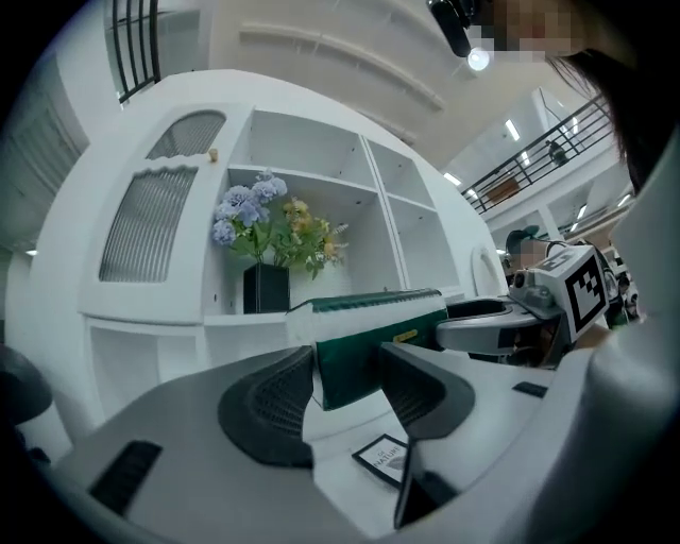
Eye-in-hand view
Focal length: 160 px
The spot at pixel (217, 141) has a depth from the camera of 10.4 in.
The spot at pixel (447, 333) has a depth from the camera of 4.9 in.
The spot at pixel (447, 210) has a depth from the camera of 45.8 in.
